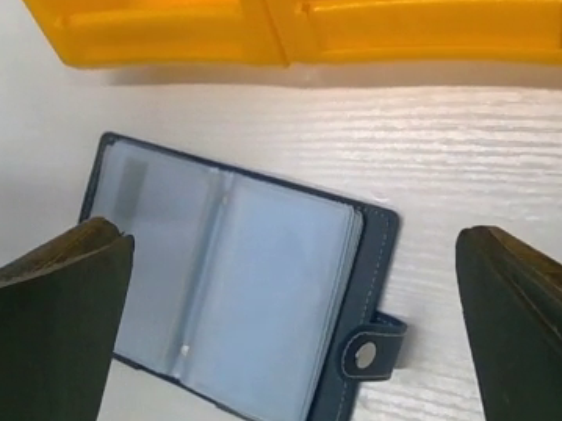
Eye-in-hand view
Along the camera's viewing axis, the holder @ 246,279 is 0.293 m out.
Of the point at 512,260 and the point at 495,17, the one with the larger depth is the point at 495,17.
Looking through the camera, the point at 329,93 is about 0.287 m away.
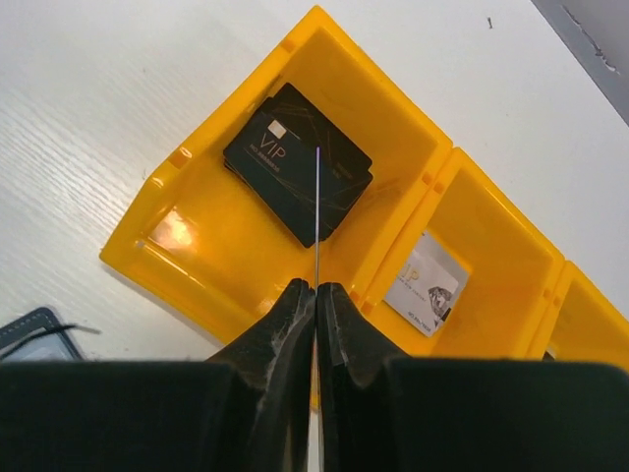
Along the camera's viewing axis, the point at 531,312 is 0.278 m out.
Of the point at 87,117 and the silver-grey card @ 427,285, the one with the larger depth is the silver-grey card @ 427,285.
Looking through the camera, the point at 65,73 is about 0.258 m away.
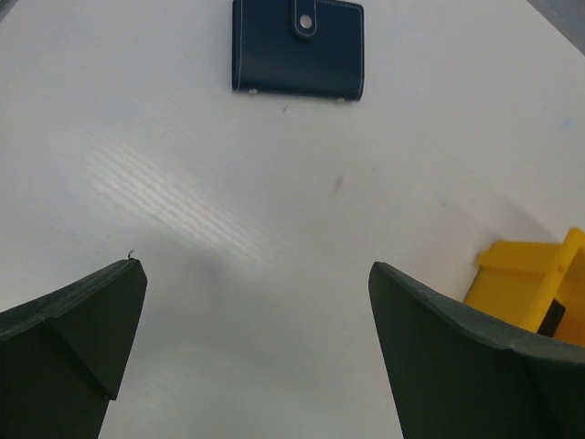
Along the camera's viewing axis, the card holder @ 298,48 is 0.309 m out.
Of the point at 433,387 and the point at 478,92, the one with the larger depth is the point at 478,92.
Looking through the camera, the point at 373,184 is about 0.343 m away.
